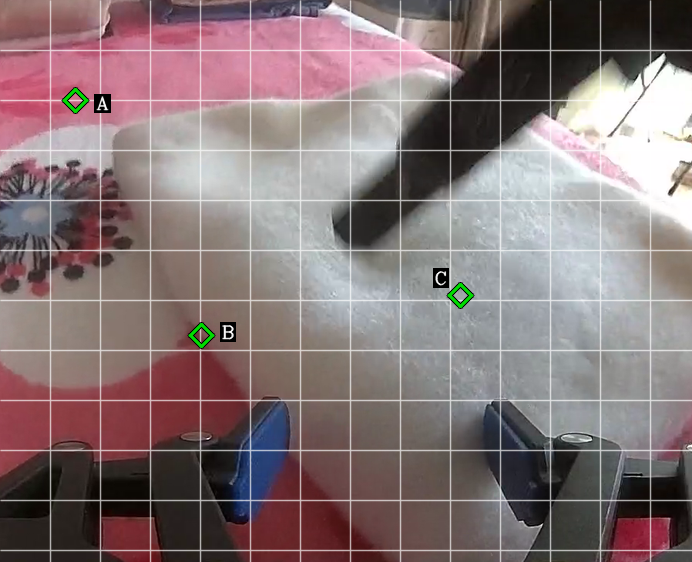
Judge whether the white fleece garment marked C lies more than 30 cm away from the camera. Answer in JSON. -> {"estimate": false}
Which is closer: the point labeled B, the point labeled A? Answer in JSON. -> {"estimate": "point labeled B"}
